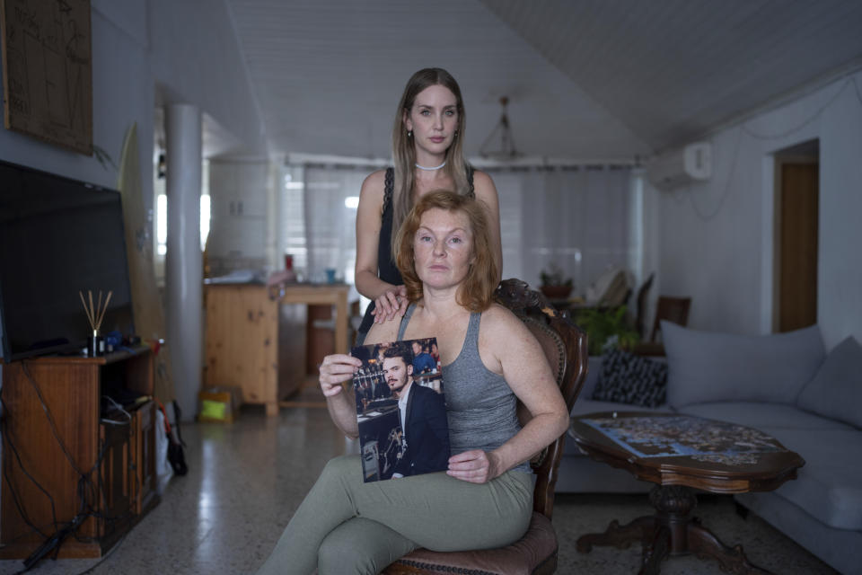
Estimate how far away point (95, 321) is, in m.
2.662
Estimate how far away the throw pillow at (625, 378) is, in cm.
342.2
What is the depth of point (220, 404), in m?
4.598
